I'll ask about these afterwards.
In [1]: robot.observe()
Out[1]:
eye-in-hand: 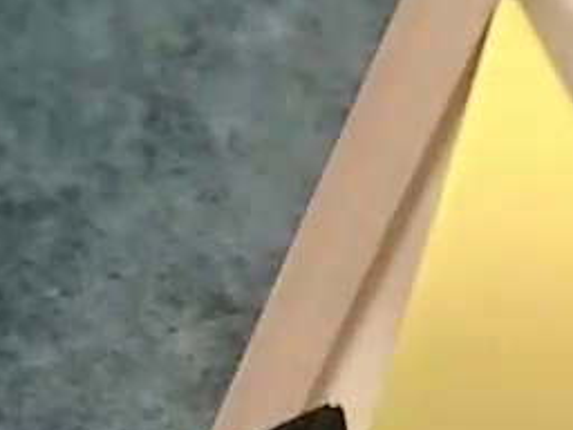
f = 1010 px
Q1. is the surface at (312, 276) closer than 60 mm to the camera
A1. no

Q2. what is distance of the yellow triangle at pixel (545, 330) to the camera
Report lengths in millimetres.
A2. approx. 106 mm

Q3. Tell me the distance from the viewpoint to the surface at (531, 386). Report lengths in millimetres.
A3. approx. 106 mm

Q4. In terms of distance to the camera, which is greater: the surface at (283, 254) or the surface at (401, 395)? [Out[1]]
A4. the surface at (283, 254)

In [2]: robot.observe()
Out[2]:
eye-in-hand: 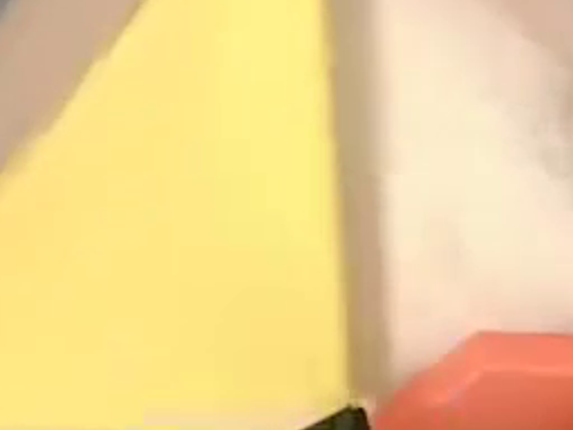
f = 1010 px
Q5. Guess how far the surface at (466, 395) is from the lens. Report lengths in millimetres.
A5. approx. 116 mm

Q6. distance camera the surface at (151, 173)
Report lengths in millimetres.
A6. approx. 111 mm

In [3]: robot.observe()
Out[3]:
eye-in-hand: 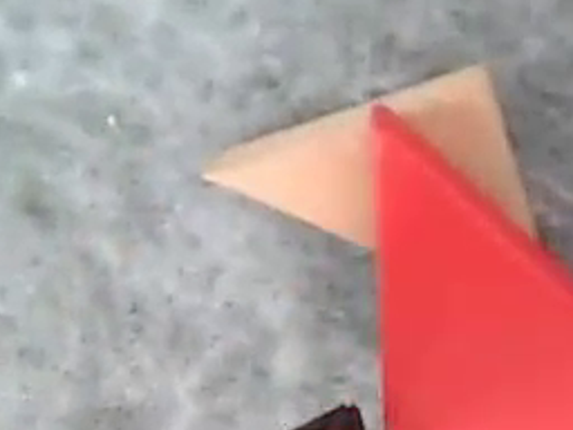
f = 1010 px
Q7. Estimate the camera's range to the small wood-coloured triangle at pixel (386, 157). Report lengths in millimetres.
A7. approx. 109 mm

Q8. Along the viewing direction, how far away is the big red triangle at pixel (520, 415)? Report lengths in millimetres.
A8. approx. 109 mm

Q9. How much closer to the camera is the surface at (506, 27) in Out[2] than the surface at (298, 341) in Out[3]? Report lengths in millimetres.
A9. 29 mm

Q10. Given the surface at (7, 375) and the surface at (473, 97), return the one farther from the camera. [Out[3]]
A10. the surface at (7, 375)

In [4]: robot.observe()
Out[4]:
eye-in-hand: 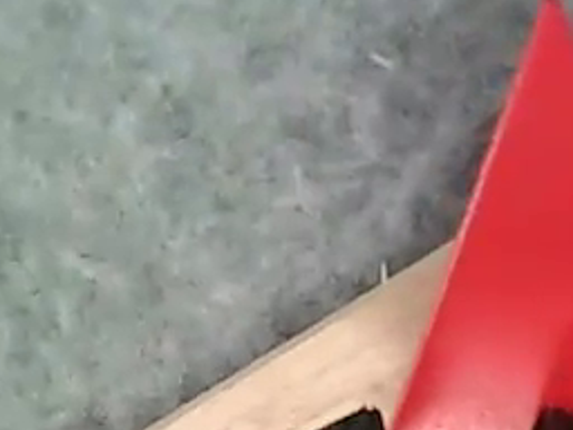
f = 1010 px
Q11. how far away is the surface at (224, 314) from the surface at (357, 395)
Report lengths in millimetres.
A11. approx. 22 mm

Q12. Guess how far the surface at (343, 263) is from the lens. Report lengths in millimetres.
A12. approx. 140 mm

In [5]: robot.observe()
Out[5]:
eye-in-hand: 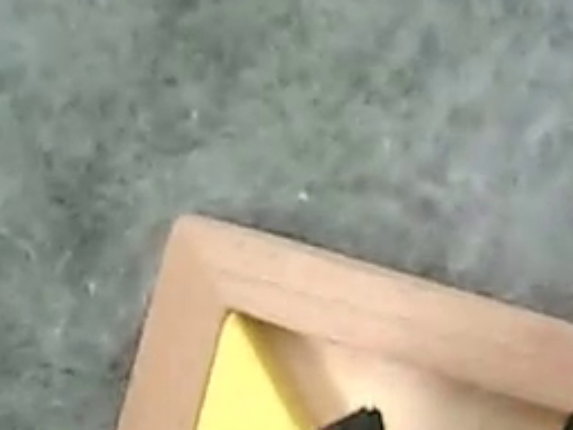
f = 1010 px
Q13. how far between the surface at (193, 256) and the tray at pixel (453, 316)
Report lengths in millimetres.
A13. approx. 34 mm

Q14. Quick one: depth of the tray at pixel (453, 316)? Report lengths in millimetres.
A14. approx. 130 mm

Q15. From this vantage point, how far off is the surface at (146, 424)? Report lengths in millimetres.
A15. approx. 134 mm

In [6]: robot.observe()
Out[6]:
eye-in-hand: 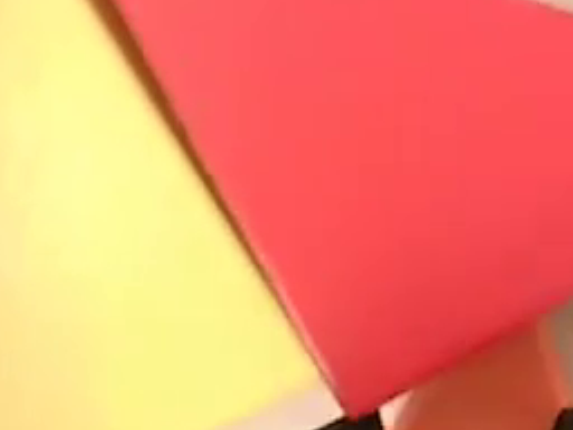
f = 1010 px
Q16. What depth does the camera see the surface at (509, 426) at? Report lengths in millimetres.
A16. approx. 129 mm

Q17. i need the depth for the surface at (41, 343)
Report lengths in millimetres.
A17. approx. 130 mm

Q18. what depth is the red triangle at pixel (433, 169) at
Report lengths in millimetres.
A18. approx. 115 mm

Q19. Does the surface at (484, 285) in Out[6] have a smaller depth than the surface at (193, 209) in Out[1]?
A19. yes

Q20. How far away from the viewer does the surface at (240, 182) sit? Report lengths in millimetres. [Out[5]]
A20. approx. 138 mm

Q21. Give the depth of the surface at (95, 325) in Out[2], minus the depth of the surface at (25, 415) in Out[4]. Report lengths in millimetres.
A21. -44 mm

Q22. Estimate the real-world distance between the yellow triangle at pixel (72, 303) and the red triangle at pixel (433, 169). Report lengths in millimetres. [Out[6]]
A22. approx. 47 mm

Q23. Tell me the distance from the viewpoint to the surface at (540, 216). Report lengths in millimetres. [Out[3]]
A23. approx. 125 mm

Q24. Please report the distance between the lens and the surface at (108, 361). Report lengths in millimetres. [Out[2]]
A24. approx. 120 mm

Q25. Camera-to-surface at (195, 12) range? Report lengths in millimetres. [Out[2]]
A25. approx. 104 mm

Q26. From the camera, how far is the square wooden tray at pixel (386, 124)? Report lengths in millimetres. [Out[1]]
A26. approx. 123 mm

